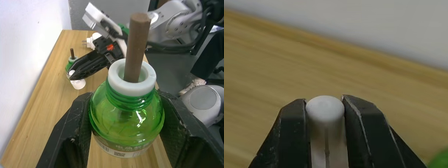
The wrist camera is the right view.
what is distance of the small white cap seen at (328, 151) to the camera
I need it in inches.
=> Depth: 3.9 in.
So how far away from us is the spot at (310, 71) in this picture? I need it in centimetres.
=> Estimated at 21.4 cm.
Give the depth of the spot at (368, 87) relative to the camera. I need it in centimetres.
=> 21.5 cm.
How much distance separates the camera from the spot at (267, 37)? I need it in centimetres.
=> Roughly 22.9 cm from the viewpoint.
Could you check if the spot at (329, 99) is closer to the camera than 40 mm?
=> No.
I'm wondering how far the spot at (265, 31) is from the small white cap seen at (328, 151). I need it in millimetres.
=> approx 159 mm
